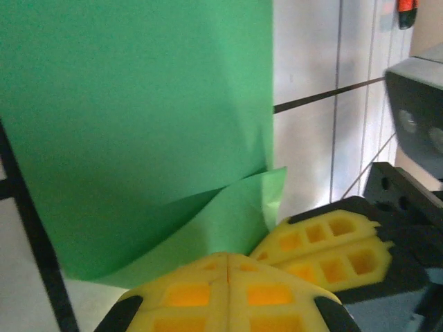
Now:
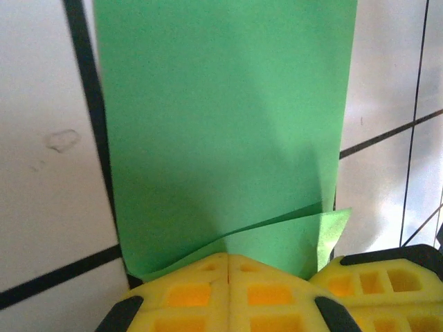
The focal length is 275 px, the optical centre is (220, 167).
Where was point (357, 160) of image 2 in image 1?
[289, 118]
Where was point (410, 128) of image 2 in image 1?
[334, 96]
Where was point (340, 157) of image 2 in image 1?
[274, 112]
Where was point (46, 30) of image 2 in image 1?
out of view
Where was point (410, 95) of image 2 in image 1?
[332, 65]
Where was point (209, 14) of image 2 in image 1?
out of view
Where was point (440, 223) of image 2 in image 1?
[362, 189]
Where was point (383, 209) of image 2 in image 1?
[315, 168]
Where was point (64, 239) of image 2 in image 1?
out of view
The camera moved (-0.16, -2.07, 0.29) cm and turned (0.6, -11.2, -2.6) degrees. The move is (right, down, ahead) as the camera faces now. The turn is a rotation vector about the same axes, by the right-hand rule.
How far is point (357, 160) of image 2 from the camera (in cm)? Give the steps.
Match in image 1: (289, 118)
Lens distortion: small
Corrected for the turn = (289, 118) rotated by (-0.6, 11.2, 2.6) degrees = (352, 122)
Shift in y = 122 - 160 = -38 px
Pixels from centre = 122 - 167 = -45 px
Depth = (focal length × move down - pixels from centre × move ahead) / shift = (275 × (-2.07) - (-45) × 0.29) / (-38) = (-569.25 - (-13.05)) / (-38) = -556.2 / (-38) = 14.6 cm
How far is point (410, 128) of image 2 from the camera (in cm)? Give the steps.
Match in image 1: (334, 96)
Lens distortion: small
Corrected for the turn = (334, 96) rotated by (-0.6, 11.2, 2.6) degrees = (407, 98)
Shift in y = 98 - 128 = -30 px
Pixels from centre = 98 - 167 = -69 px
Depth = (focal length × move down - pixels from centre × move ahead) / shift = (275 × (-2.07) - (-69) × 0.29) / (-30) = (-569.25 - (-20.01)) / (-30) = -549.24 / (-30) = 18.3 cm
